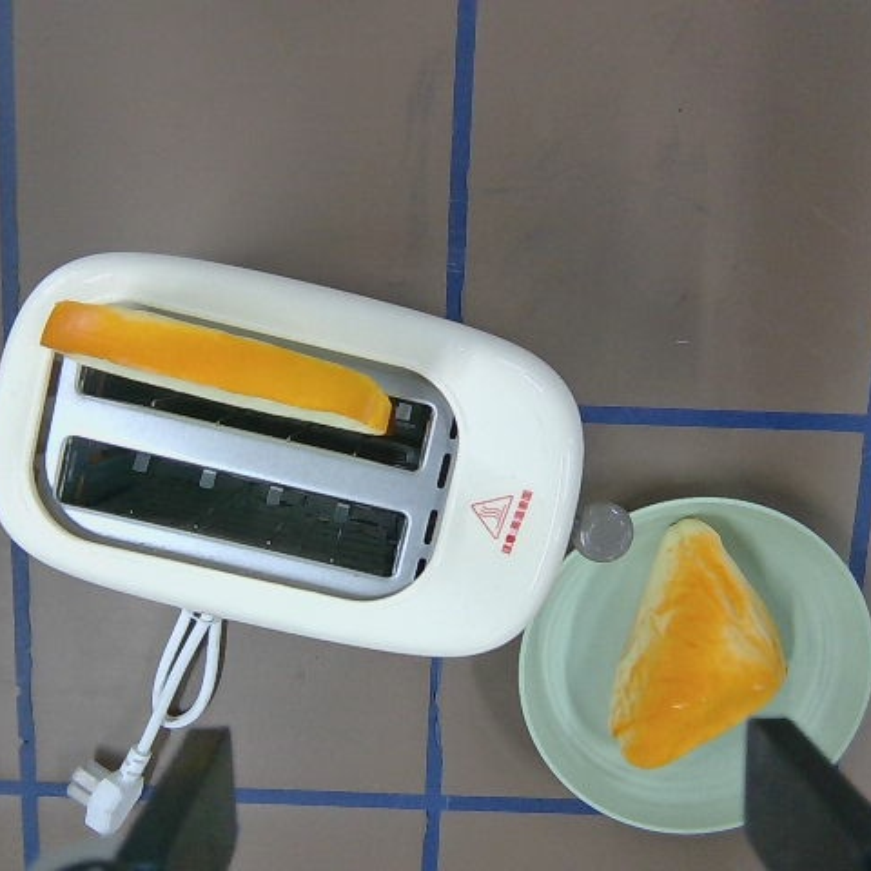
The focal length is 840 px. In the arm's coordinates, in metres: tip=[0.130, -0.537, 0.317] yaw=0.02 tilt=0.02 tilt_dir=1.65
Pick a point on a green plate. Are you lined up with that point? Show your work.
Green plate: at (572, 645)
Where the gripper would land: (454, 551)
Gap right in the image ~ 0.072 m
Gap up in the image ~ -0.096 m
Image right, in the arm's axes = (cos(yaw), sin(yaw)) = (cos(0.02), sin(0.02)) = (1.000, 0.020)
Image up, in the arm's axes = (-sin(yaw), cos(yaw)) = (-0.020, 1.000)
Move = gap right * image right + gap up * image up = 0.072 * (1.000, 0.020) + (-0.096) * (-0.020, 1.000) = (0.074, -0.095) m
Target = tip + move = (0.130, -0.537) + (0.074, -0.095) = (0.204, -0.632) m
Length of the move = sqrt(0.074**2 + (-0.095)**2) = 0.120 m
Lined up (within 0.02 m)? 0.120 >= 0.02, so no
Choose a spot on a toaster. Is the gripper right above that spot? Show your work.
Toaster: at (411, 539)
Where the gripper would land: (454, 551)
Gap right in the image ~ -0.016 m
Gap up in the image ~ 0.004 m
Image right, in the arm's axes = (cos(yaw), sin(yaw)) = (cos(0.02), sin(0.02)) = (1.000, 0.020)
Image up, in the arm's axes = (-sin(yaw), cos(yaw)) = (-0.020, 1.000)
Move = gap right * image right + gap up * image up = -0.016 * (1.000, 0.020) + 0.004 * (-0.020, 1.000) = (-0.016, 0.004) m
Target = tip + move = (0.130, -0.537) + (-0.016, 0.004) = (0.114, -0.533) m
Length of the move = sqrt((-0.016)**2 + 0.004**2) = 0.016 m
Lined up (within 0.02 m)? 0.016 < 0.02, so yes
